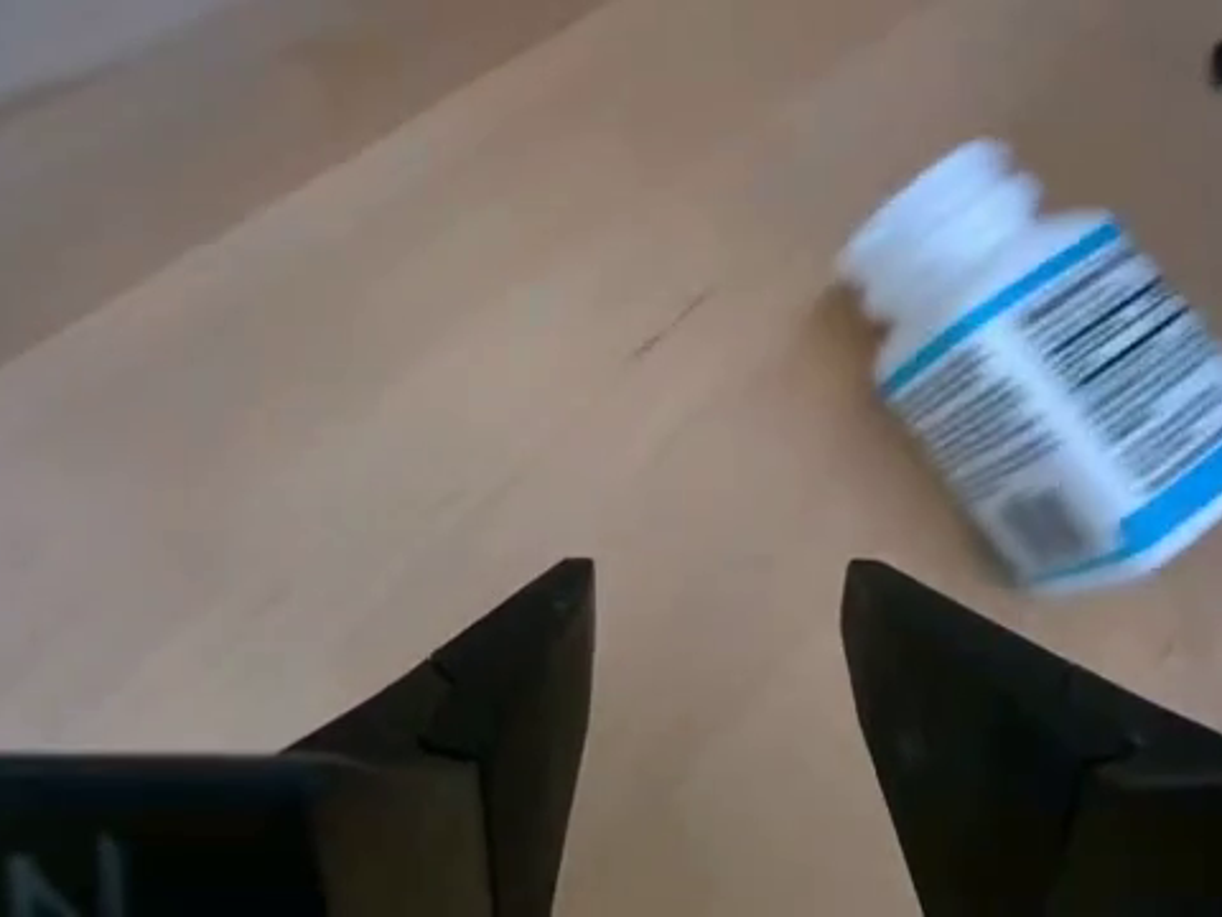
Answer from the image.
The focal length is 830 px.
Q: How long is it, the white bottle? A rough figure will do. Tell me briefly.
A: Tip to tip, the white bottle measures about 8 centimeters.
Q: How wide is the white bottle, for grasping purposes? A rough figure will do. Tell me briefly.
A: The real-world width of the white bottle is close to 5 centimeters.
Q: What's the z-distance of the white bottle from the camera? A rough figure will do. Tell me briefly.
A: Measured from the camera, the white bottle is 14 centimeters away.
